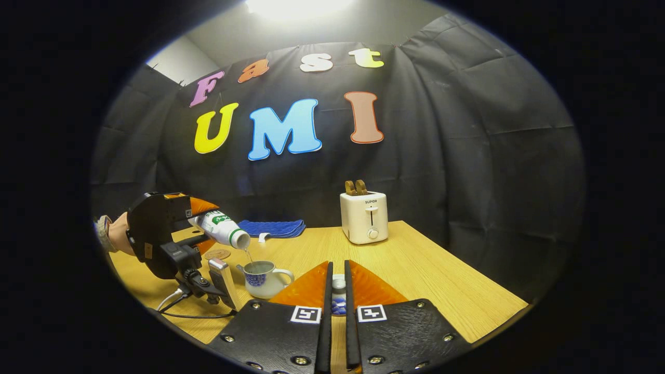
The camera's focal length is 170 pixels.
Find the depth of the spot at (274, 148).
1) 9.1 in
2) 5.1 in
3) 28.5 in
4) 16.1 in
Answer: 3)
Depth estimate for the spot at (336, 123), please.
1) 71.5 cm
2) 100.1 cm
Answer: 1)
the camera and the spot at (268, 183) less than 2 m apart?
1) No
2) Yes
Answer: 2)
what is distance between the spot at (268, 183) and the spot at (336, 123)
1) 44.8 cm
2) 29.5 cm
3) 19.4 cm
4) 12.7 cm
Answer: 1)
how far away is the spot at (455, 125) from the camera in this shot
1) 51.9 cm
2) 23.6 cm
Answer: 1)
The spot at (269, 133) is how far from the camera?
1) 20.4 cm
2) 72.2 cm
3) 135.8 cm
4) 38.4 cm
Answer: 2)
